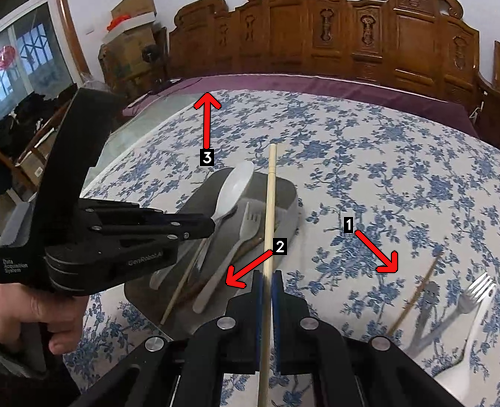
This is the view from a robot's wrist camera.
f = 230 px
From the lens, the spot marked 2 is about 247 mm away.
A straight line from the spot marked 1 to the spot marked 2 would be 191 mm long.
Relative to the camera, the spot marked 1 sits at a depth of 213 mm.
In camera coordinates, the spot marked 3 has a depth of 732 mm.
